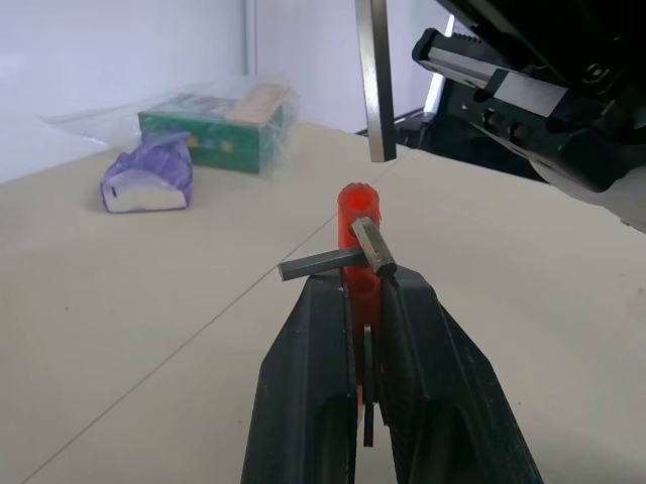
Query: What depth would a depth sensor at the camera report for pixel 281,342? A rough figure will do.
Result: About 7 cm
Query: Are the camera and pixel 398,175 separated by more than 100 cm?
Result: No
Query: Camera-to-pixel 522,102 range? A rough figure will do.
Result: About 10 cm
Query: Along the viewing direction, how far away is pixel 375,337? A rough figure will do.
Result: About 8 cm
